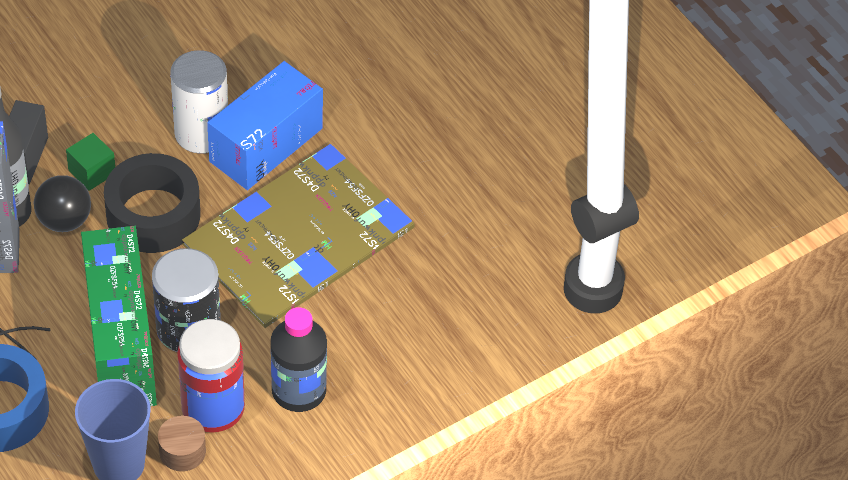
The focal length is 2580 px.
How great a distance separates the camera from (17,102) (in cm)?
307.2

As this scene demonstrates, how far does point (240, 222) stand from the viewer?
304.5cm

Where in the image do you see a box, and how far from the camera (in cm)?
[265,125], 304.6 cm

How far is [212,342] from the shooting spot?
110.03 inches

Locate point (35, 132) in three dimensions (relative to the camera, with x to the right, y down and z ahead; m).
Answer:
(-0.461, -0.128, 3.057)

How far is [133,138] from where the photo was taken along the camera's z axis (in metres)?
3.126

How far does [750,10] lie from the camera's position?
4.189m

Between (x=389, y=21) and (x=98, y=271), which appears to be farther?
(x=389, y=21)

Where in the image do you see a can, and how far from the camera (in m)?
(197, 97), 3.026 m

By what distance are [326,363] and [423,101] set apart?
0.447 m

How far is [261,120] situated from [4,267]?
0.347 metres

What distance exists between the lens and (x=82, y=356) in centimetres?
293.6

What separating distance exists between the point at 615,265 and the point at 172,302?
0.521 metres

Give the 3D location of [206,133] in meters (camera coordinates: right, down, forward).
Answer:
(-0.260, -0.127, 3.081)

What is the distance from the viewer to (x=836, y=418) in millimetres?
3089

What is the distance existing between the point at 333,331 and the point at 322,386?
0.101 metres

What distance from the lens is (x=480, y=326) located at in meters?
2.980

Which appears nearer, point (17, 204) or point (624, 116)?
point (624, 116)

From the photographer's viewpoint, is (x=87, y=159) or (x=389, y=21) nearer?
(x=87, y=159)
